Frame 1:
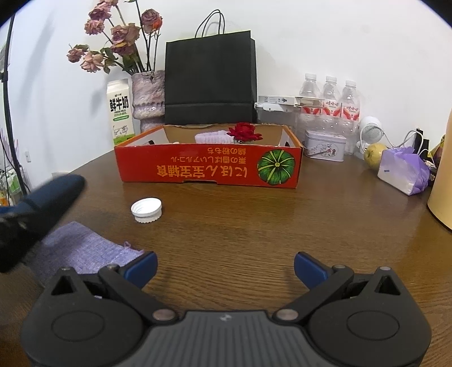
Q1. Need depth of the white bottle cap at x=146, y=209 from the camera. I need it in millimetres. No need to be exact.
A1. 249 millimeters

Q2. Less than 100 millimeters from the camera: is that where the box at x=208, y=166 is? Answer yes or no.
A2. No

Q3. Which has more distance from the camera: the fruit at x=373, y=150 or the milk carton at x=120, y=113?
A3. The milk carton

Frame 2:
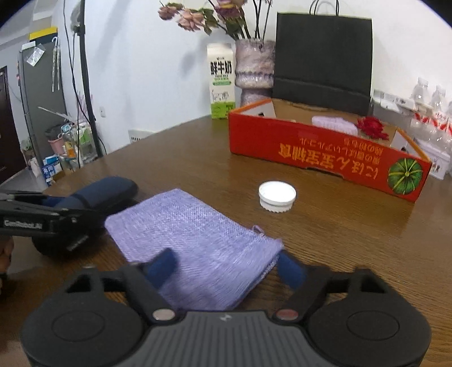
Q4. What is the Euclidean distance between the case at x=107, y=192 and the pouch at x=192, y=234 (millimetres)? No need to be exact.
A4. 115 millimeters

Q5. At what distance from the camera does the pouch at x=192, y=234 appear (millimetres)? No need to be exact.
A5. 160 millimeters

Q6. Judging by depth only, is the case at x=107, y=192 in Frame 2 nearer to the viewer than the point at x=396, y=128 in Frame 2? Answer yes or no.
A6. Yes

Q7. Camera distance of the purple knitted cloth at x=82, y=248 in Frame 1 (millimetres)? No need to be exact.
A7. 188 millimeters

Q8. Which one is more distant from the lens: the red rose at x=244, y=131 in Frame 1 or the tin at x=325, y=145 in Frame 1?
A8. The tin

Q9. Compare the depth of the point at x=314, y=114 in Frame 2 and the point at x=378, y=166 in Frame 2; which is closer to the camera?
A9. The point at x=378, y=166 in Frame 2

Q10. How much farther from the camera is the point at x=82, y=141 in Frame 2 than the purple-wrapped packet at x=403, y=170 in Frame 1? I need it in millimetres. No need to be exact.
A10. 952 millimeters

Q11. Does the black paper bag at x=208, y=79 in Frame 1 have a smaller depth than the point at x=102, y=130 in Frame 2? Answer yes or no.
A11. Yes

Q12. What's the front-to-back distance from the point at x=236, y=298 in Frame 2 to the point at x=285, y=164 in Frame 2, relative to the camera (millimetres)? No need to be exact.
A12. 192 millimeters

